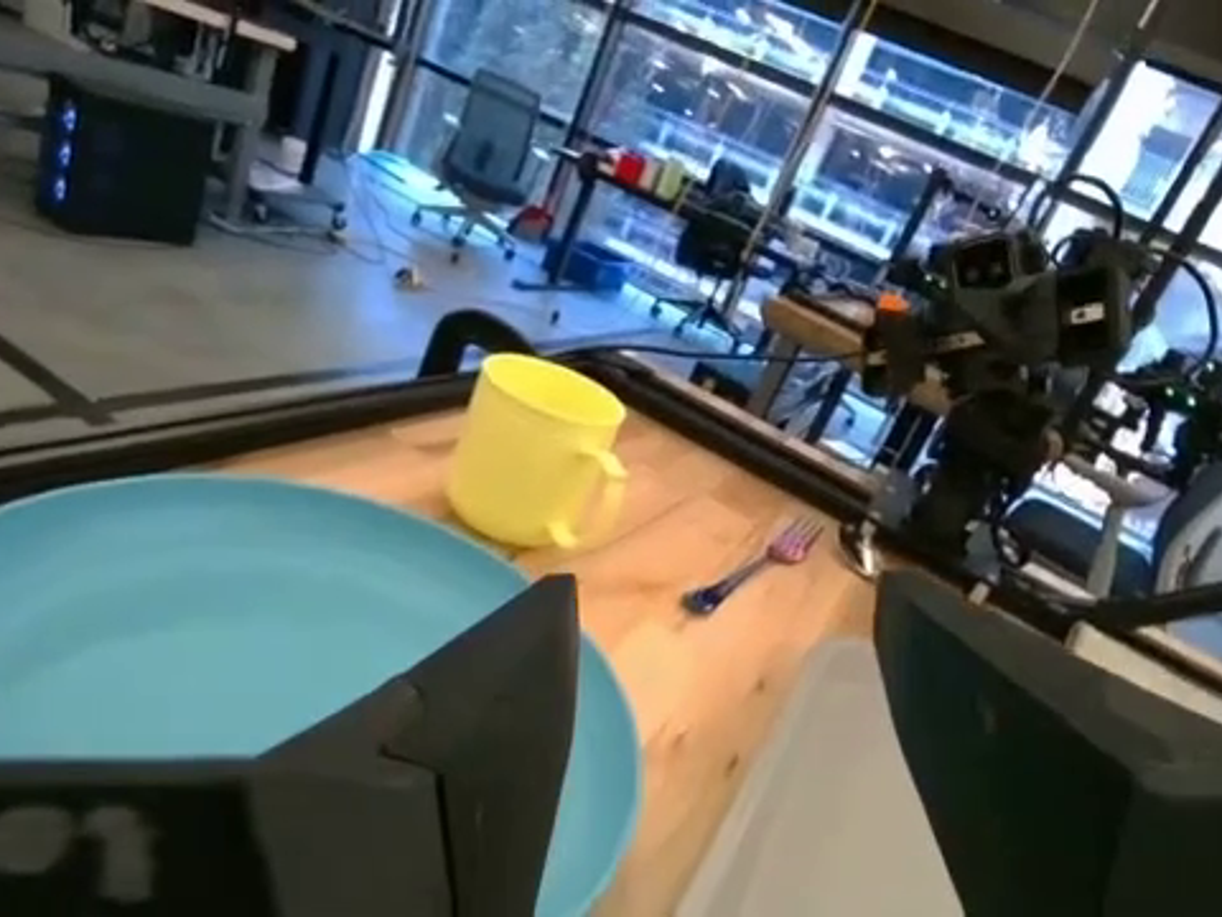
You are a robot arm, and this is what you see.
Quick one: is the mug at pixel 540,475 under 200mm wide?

yes

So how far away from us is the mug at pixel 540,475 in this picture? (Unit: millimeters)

457mm

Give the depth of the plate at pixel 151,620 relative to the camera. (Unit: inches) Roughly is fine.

13in

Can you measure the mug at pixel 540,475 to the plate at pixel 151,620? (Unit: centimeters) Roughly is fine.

20cm

